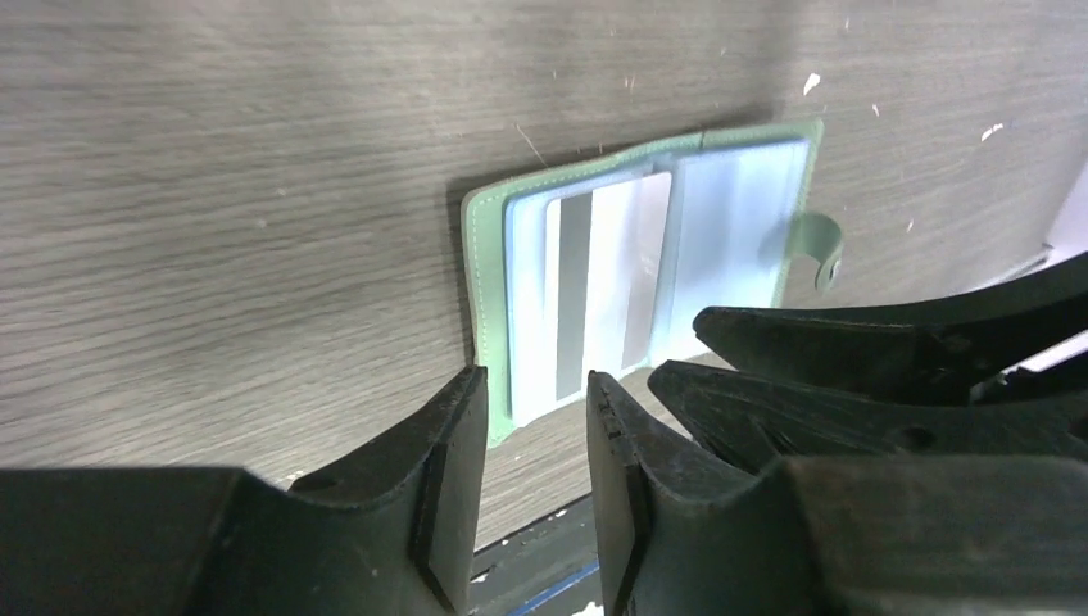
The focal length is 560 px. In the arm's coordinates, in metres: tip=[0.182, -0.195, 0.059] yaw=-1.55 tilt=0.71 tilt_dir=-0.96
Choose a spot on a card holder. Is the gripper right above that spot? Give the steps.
Card holder: at (647, 234)
Where the gripper would land: (453, 310)
Offset right in the picture ≈ 0.075 m
Offset up in the picture ≈ 0.012 m
Picture right, in the arm's axes = (cos(yaw), sin(yaw)) = (cos(-1.55), sin(-1.55)) = (0.021, -1.000)
Picture up, in the arm's axes = (-sin(yaw), cos(yaw)) = (1.000, 0.021)
Move = offset right × picture right + offset up × picture up = 0.075 × (0.021, -1.000) + 0.012 × (1.000, 0.021) = (0.014, -0.075) m
Goal = tip + move = (0.182, -0.195) + (0.014, -0.075) = (0.196, -0.270) m
Distance to move = √(0.014² + (-0.075)²) = 0.076 m
Lined up (within 0.02 m)? 0.076 ≥ 0.02, so no
